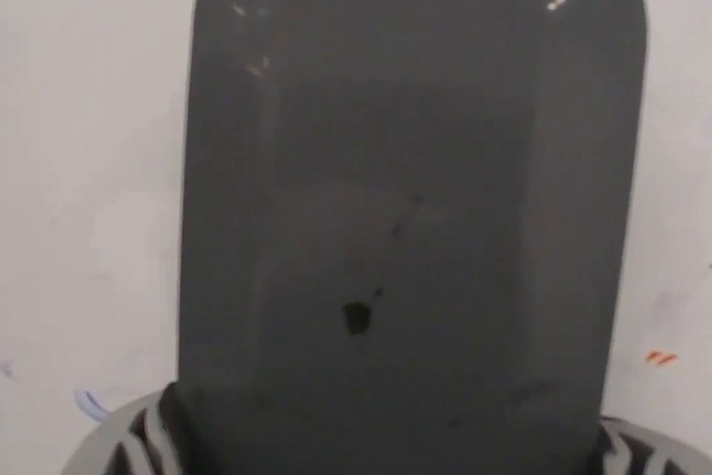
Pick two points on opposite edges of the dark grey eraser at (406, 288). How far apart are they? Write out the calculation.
Physical size ≈ 6.3 cm
Edges: (180, 271), (616, 305)
Apparent size = √((616 - 180)² + (305 - 271)²) = 437 px
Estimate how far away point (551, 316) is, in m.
0.090
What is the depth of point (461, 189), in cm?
8.5
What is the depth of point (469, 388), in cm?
9.1
